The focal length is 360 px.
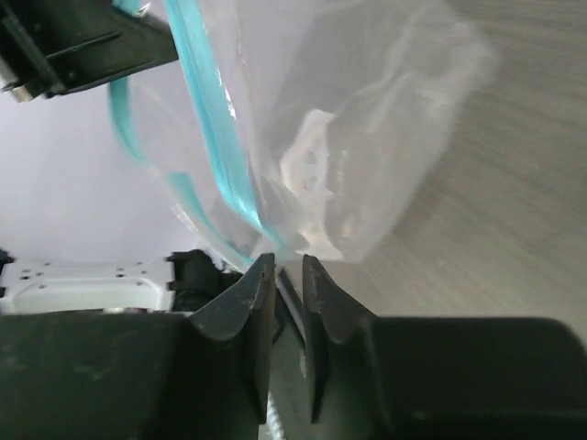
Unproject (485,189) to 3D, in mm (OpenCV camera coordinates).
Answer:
(164, -26, 307)

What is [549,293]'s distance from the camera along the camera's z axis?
0.253 meters

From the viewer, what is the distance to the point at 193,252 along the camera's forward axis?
1.793 feet

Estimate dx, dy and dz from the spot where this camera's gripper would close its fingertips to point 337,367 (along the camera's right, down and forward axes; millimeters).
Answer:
(9, 4, -97)

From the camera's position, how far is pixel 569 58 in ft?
0.885

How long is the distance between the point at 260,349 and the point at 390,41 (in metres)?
0.427

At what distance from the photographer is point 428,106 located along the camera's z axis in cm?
36.9

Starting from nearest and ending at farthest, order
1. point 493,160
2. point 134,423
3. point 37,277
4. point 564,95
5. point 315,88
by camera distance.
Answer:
point 134,423 < point 564,95 < point 493,160 < point 37,277 < point 315,88

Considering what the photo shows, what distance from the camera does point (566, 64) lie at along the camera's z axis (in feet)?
0.888

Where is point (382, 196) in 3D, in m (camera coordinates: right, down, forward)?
(0.098, -0.026, 0.404)

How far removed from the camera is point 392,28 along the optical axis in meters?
0.416

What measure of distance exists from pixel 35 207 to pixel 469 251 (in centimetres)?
75.9

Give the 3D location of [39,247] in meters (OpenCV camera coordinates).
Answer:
(-0.529, 0.059, 0.737)

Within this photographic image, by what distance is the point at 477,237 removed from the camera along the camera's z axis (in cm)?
30.5

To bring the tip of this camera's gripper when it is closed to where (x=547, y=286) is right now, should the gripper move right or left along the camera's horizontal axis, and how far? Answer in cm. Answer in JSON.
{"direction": "right", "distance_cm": 18.4}

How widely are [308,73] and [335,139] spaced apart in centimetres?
11.8

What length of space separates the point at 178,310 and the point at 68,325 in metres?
0.491

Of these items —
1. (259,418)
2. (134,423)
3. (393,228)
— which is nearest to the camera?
(134,423)

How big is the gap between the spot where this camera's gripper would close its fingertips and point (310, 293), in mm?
49

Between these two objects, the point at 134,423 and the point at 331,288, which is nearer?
the point at 134,423

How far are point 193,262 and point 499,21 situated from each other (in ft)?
1.522

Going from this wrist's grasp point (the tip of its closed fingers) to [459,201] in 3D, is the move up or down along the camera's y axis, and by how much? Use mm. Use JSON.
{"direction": "up", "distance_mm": 35}

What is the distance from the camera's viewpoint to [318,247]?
0.481 m

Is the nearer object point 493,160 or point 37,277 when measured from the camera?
point 493,160

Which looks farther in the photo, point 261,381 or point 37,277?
point 37,277

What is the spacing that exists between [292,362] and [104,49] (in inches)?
16.51

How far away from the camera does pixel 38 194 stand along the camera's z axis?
2.228 feet
